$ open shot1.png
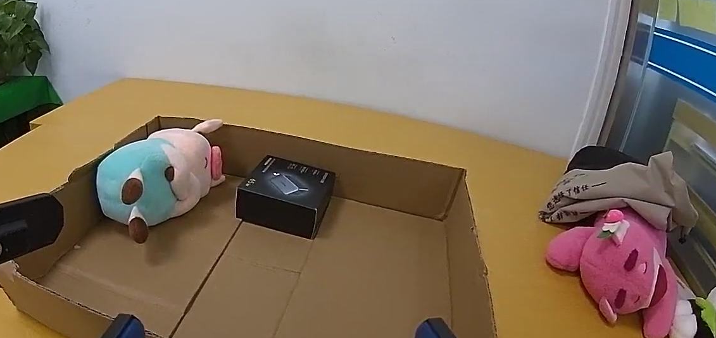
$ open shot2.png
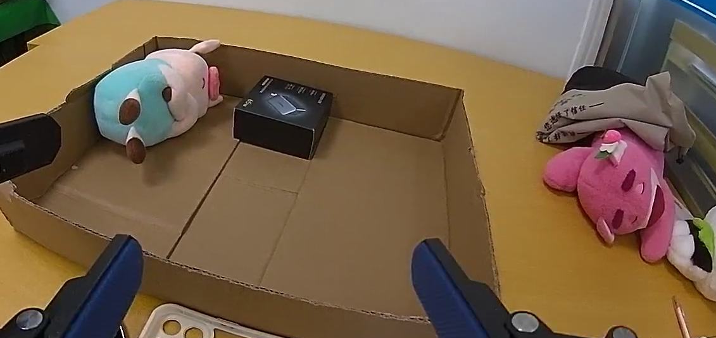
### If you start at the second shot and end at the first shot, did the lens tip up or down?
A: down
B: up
B

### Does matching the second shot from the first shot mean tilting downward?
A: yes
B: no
A

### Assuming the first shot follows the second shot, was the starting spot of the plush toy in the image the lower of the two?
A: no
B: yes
A

